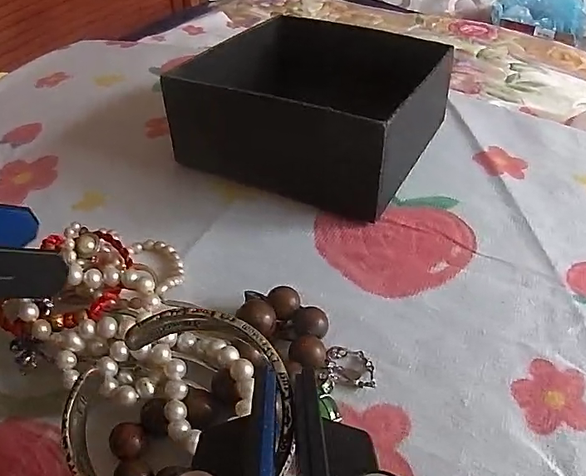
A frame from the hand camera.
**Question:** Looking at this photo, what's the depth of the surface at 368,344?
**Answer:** 19.2 cm

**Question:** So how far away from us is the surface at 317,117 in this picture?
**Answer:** 22.2 cm

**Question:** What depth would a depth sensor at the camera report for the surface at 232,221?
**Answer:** 25.1 cm

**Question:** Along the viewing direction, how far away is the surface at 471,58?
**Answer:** 113.2 cm

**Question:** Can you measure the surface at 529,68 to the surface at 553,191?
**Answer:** 100.4 cm

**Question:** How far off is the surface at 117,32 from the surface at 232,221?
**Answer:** 110.5 cm

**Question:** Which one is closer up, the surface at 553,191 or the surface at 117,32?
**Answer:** the surface at 553,191

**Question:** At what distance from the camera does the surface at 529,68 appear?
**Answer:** 109.6 cm

